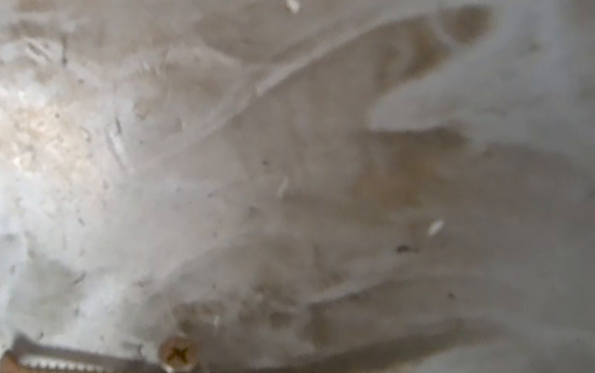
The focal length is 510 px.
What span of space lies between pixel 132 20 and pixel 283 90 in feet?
0.082

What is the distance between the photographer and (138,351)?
0.097 m

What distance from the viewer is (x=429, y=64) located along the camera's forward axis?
3.08 inches

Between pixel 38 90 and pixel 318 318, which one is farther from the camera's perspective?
pixel 318 318

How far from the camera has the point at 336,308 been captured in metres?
0.095

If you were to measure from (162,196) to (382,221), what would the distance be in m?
0.036

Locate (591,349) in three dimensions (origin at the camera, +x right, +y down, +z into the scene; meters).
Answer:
(0.046, 0.024, 0.101)

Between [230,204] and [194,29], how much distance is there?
28 mm

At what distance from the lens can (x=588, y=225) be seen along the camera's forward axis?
0.298 feet

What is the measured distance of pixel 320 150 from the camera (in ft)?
0.271

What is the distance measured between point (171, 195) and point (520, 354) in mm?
63

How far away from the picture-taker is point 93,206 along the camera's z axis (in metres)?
0.084

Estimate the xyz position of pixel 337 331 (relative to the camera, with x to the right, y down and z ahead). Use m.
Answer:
(0.005, 0.023, 0.097)

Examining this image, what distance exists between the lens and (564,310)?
0.319ft

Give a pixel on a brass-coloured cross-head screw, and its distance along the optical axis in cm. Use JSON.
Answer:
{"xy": [180, 355], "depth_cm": 9.8}

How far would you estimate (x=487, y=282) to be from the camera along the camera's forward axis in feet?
0.309
